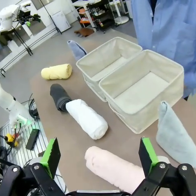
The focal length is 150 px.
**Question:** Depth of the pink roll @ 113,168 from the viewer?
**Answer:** Maybe 42.6 centimetres.

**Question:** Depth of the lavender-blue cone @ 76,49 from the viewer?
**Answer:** Maybe 87.4 centimetres.

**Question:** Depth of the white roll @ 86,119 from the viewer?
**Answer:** Maybe 57.5 centimetres.

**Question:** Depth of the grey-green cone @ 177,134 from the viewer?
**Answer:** Maybe 37.0 centimetres.

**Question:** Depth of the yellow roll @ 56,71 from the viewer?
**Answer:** Maybe 90.0 centimetres.

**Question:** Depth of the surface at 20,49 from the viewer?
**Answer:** Maybe 380.6 centimetres.

